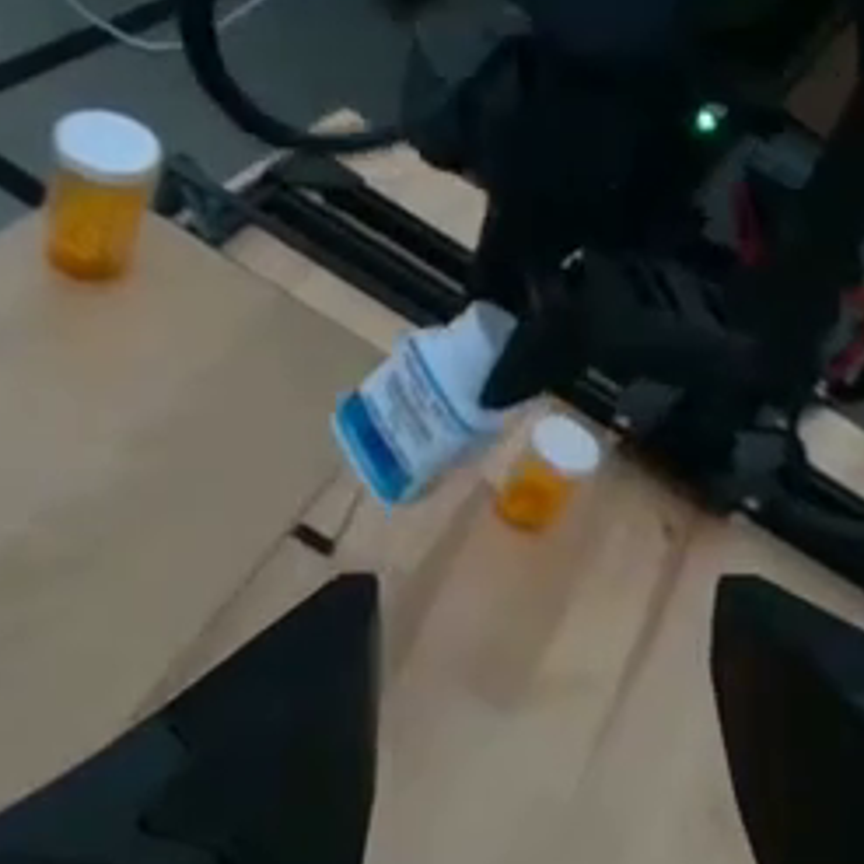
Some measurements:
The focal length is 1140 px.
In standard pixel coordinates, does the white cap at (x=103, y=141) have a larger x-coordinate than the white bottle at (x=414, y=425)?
No.
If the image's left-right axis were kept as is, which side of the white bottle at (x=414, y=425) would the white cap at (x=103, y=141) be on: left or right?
Left.
